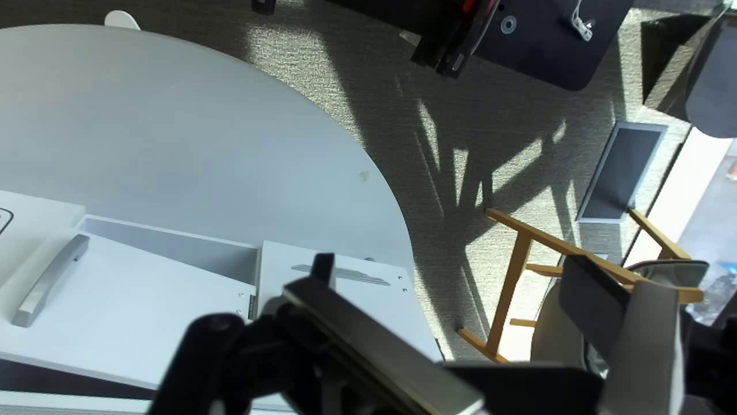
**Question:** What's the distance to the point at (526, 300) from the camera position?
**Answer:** It's about 79.6in away.

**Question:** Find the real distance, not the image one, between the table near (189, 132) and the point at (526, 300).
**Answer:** About 71.1in, straight-line.

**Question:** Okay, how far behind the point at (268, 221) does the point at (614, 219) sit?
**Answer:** Approximately 46.6in.

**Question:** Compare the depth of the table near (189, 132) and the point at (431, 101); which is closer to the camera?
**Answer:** The table near (189, 132) sits closer.

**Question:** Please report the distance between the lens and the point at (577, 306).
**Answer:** About 5.9in.

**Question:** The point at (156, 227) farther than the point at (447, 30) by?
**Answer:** Roughly 6.3in.

